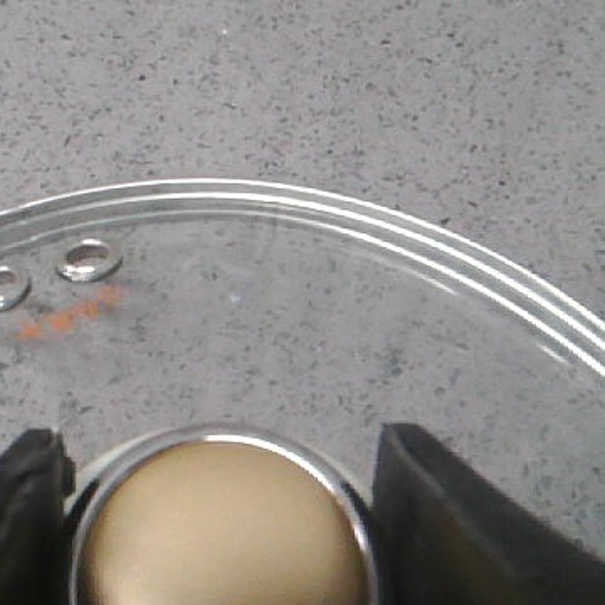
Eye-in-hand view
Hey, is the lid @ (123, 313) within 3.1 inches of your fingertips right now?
no

